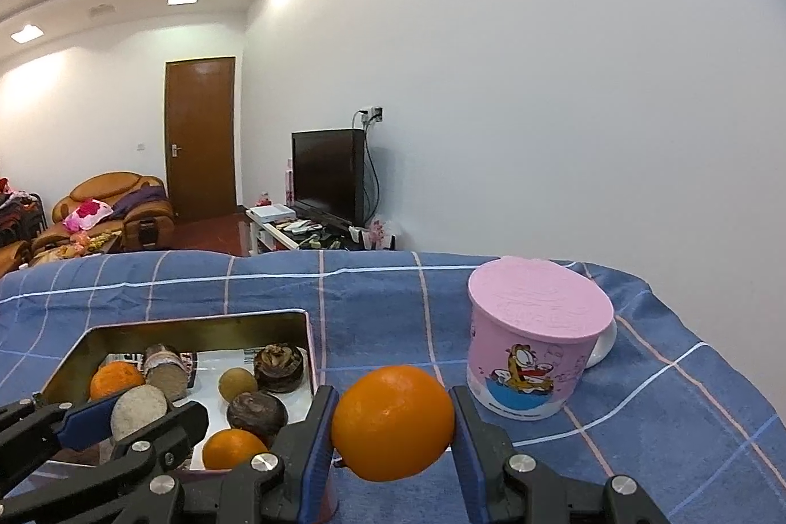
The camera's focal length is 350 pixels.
Input: The orange at x=393, y=423 width? (Unit: inches) Just the number.
Output: 1.5
Input: I want the one farther from the camera, the pink cup at x=539, y=319 or the orange at x=393, y=423.
Output: pink cup
Input: How much distance lies between the pink cup at x=539, y=319 and the orange at x=393, y=423, point to point? (Unit: inches) Just the number.
Output: 5.3
